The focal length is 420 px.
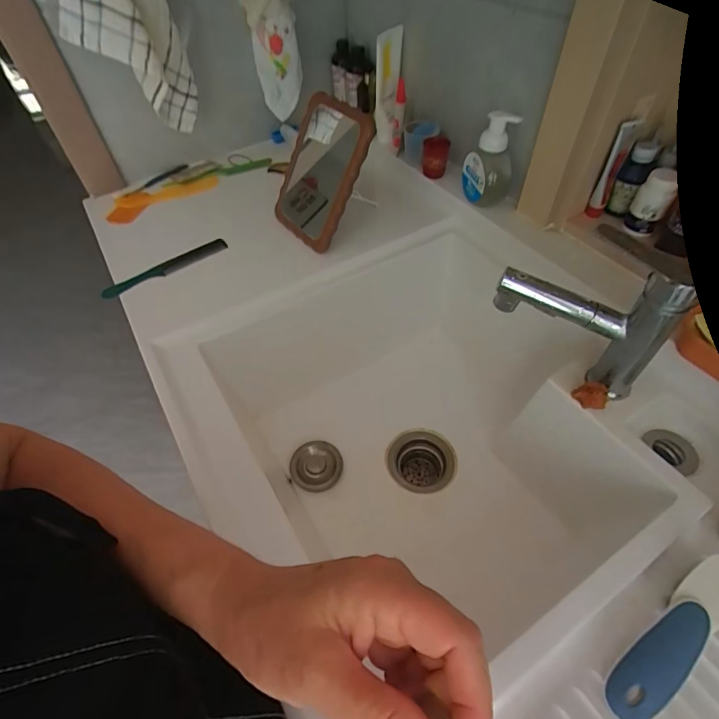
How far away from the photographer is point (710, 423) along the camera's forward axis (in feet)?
1.61

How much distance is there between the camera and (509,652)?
36.4 centimetres

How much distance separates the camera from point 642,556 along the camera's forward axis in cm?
40.3

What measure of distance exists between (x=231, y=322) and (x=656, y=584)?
57.8cm

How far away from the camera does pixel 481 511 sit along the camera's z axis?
67.8 cm

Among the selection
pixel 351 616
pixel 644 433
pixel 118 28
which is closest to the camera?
pixel 351 616

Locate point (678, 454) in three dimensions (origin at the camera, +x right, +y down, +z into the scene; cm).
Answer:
(37.6, 11.2, 49.9)

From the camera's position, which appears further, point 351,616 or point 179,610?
point 179,610

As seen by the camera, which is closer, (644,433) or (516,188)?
(644,433)

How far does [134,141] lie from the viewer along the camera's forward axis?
78.1 centimetres

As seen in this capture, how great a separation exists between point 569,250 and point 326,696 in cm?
72.5

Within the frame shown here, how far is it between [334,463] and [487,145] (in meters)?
0.55

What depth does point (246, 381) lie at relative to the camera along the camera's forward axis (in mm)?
696

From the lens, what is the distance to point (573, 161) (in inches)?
22.94

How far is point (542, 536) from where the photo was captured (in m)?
0.64

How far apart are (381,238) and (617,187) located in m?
0.36

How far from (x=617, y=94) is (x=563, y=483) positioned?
0.52 m

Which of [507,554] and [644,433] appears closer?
[644,433]

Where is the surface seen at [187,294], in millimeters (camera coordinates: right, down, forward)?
(-266, -100, 654)

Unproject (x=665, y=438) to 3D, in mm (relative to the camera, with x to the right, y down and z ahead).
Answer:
(375, 97, 518)

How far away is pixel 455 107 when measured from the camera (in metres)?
0.80

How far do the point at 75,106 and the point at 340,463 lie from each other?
773 mm

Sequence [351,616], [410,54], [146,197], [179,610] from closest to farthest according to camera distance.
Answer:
[351,616] < [179,610] < [410,54] < [146,197]
